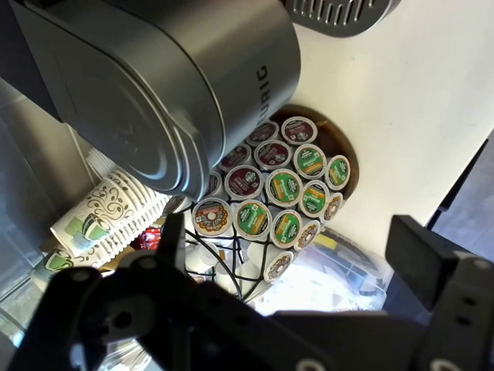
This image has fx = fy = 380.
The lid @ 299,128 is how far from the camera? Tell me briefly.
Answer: About 54.7 centimetres from the camera.
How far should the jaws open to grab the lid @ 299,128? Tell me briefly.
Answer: Close to 5.2 centimetres.
